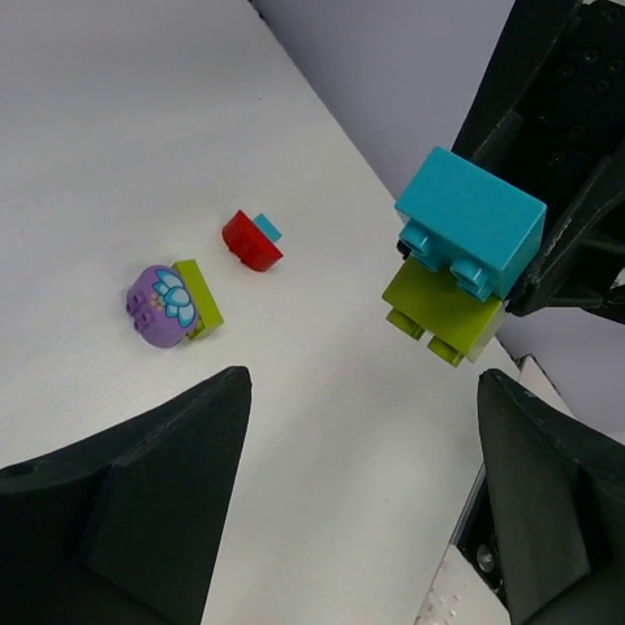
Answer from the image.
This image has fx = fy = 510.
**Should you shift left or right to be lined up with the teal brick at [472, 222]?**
Right

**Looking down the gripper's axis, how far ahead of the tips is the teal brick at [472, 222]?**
Approximately 0.8 centimeters

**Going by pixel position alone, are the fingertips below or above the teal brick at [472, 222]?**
Below

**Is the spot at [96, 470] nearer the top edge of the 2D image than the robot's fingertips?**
No

